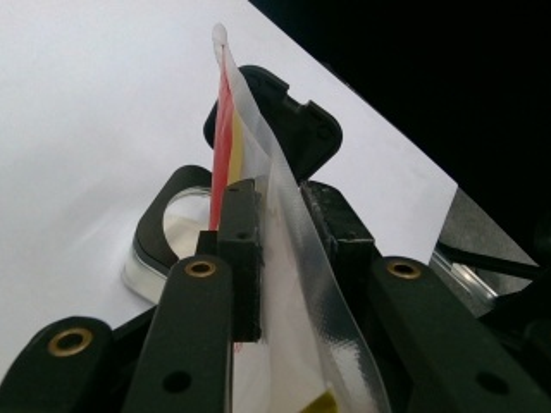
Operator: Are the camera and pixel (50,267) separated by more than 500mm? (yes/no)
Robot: No.
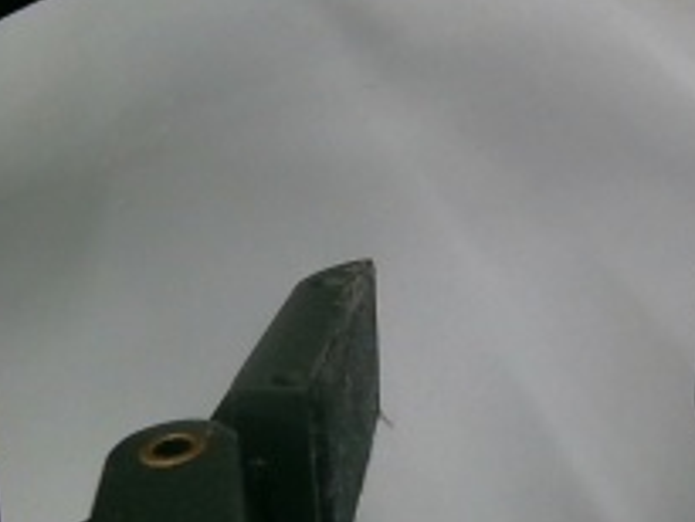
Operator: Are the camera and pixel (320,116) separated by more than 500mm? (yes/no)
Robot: No.
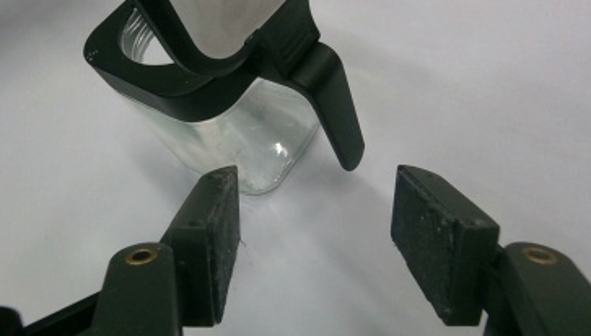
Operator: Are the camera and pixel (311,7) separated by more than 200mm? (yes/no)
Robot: Yes.
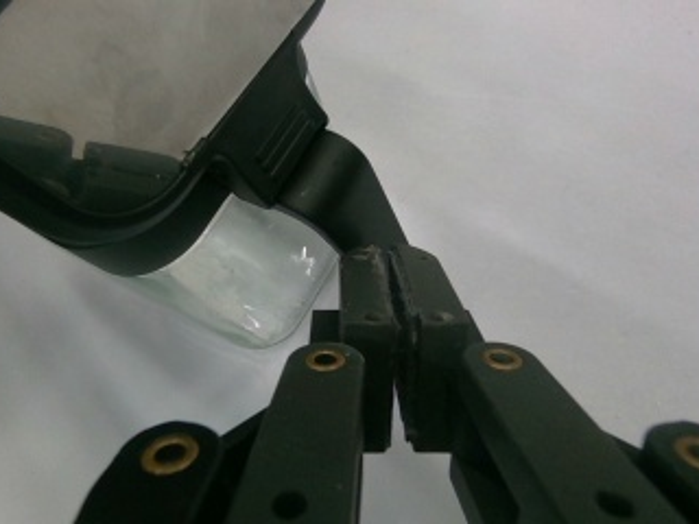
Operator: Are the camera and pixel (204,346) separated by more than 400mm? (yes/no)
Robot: No.
